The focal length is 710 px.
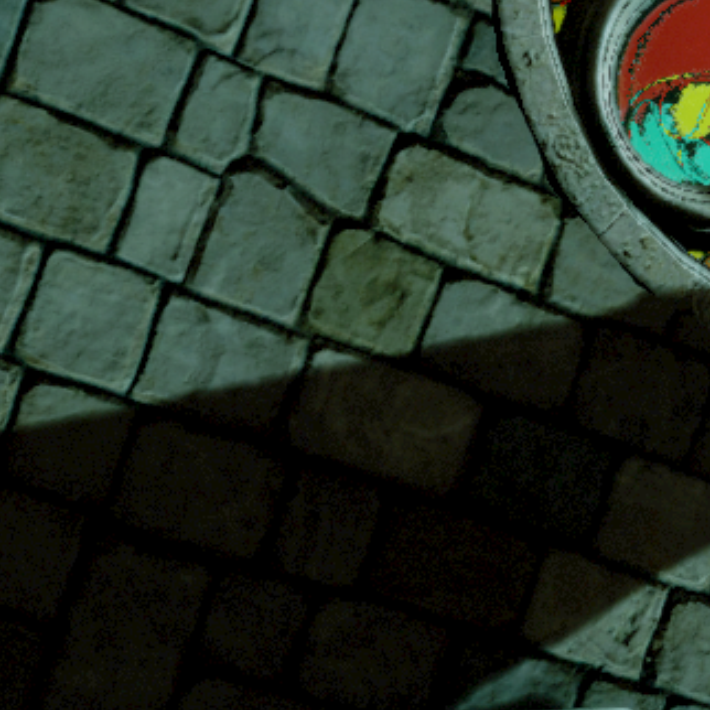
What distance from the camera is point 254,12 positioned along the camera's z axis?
2.29 meters

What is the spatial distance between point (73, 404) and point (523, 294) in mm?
1538

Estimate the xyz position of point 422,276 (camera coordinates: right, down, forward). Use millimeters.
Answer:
(221, -259, 2389)

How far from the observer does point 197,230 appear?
2266mm

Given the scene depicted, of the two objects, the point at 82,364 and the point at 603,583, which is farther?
the point at 603,583

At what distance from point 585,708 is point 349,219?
6.26ft

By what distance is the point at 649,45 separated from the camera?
8981 mm

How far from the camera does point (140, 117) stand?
7.29ft

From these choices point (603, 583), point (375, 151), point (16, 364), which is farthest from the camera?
point (603, 583)

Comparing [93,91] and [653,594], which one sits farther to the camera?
[653,594]

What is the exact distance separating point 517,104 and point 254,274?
3.48ft

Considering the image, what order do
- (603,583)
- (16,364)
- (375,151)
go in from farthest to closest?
(603,583), (375,151), (16,364)

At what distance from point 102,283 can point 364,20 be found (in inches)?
47.5

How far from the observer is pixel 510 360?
245cm

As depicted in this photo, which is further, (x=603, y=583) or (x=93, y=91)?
(x=603, y=583)

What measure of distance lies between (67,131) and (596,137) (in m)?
1.79

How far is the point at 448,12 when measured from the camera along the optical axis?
241 cm

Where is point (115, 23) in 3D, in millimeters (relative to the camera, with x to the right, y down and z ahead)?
(-751, -1033, 2212)

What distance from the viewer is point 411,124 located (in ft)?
7.83

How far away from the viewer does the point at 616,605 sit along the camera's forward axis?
99.6 inches

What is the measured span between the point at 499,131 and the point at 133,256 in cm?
129

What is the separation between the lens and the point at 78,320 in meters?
2.20

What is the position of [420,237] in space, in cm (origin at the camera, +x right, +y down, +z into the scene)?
(21, -39, 239)
